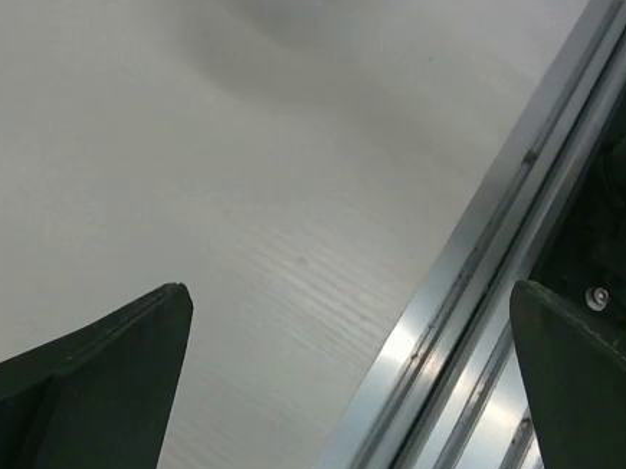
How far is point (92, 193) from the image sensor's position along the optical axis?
0.278m

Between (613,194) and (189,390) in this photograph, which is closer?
(189,390)

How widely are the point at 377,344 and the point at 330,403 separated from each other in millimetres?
37

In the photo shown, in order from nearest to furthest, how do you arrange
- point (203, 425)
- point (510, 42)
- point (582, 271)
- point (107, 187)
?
point (203, 425)
point (107, 187)
point (582, 271)
point (510, 42)

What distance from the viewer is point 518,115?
13.54 inches

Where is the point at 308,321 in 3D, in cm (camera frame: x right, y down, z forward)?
(-0.2, 4.3, 28.0)

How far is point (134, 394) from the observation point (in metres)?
0.116

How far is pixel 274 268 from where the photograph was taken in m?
0.284

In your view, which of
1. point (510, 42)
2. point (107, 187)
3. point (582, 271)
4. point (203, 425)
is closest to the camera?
point (203, 425)

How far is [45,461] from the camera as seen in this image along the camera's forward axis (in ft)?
0.276

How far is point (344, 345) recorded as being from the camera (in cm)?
27.9

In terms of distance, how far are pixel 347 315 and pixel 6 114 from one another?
19.6 centimetres

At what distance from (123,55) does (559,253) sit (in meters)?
0.262

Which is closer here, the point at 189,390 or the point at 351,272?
the point at 189,390

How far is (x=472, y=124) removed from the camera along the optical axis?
33.4 cm

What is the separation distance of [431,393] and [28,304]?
0.195m

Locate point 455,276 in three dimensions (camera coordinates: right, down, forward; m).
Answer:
(0.078, 0.023, 0.302)

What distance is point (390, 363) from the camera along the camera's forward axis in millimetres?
281

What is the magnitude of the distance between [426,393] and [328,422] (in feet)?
0.171

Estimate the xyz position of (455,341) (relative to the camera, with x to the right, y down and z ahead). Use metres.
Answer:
(0.075, 0.056, 0.292)

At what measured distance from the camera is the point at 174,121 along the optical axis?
0.297 m

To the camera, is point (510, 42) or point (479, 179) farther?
point (510, 42)

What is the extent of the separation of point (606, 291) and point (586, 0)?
0.217 m
